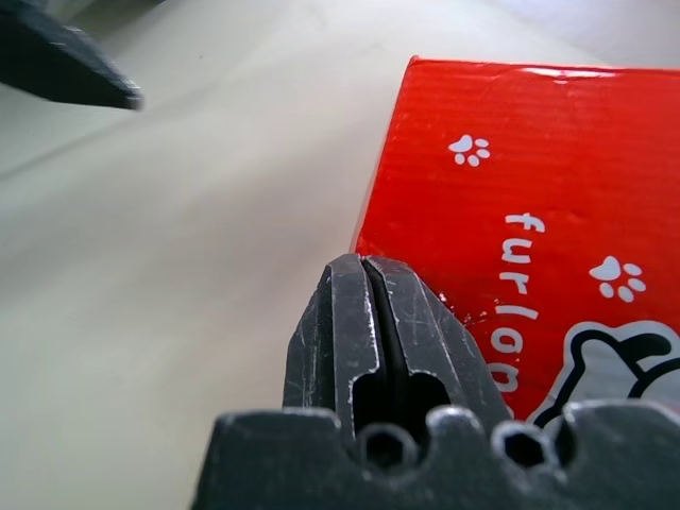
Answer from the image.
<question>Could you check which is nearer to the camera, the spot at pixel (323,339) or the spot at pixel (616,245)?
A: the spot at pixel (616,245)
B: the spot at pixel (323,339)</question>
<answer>B</answer>
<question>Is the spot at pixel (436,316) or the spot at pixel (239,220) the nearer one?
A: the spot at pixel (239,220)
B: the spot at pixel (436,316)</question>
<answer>B</answer>
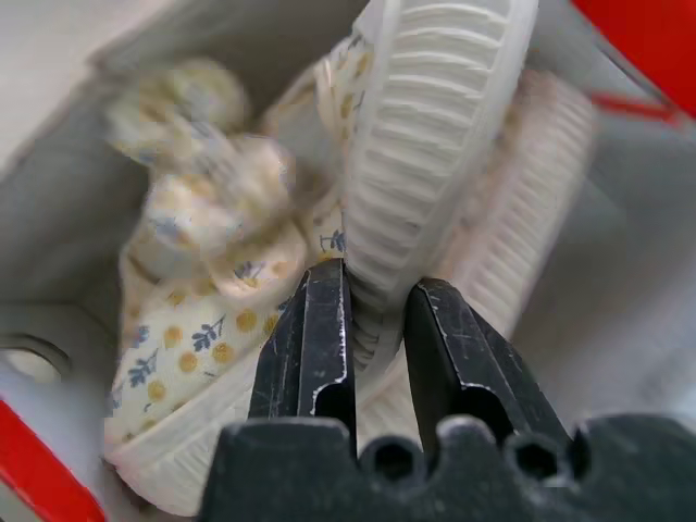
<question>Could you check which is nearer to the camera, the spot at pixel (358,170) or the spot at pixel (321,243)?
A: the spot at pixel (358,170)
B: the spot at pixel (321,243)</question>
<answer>A</answer>
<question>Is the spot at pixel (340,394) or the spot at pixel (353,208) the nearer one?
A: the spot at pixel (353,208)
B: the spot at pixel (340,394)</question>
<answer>B</answer>
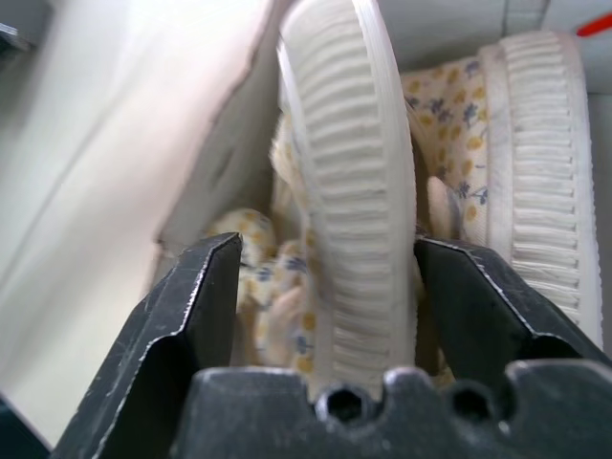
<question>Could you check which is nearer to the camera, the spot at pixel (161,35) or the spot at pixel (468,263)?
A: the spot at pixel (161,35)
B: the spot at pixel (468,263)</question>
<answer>B</answer>
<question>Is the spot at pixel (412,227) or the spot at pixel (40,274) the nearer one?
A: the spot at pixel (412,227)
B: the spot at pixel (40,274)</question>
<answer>A</answer>
